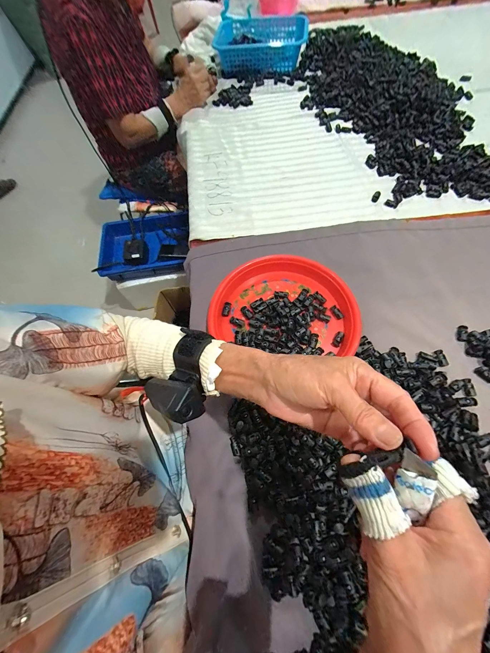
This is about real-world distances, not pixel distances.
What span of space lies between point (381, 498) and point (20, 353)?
10.37 inches

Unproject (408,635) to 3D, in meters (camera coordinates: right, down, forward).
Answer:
(0.080, 0.151, 0.119)

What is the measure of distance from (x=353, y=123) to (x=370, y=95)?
0.102m

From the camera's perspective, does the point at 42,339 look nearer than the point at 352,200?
Yes

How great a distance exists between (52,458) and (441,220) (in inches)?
29.26

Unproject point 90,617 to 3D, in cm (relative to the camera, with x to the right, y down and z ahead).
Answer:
(-12.1, 22.9, 19.2)

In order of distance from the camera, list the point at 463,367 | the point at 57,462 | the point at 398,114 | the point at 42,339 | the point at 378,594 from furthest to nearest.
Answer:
1. the point at 398,114
2. the point at 463,367
3. the point at 42,339
4. the point at 57,462
5. the point at 378,594

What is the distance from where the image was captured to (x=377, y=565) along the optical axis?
0.136 m

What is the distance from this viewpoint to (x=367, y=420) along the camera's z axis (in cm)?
16.7

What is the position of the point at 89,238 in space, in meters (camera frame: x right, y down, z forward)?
(-1.016, -0.577, 1.600)

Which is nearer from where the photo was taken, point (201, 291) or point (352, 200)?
point (201, 291)

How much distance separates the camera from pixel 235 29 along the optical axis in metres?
0.872

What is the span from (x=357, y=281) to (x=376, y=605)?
458 millimetres

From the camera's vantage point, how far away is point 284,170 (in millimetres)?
629

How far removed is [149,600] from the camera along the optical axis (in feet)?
0.761

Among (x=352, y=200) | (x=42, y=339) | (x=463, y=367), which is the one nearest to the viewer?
(x=42, y=339)

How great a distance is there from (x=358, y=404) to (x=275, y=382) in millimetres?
63

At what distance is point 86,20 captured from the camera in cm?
58.9

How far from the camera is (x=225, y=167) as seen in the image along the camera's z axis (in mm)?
639

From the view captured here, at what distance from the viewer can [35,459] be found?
17.2 centimetres

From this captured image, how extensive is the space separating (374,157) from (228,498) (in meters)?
0.796

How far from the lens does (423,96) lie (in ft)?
2.139

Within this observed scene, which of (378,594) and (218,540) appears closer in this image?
(378,594)
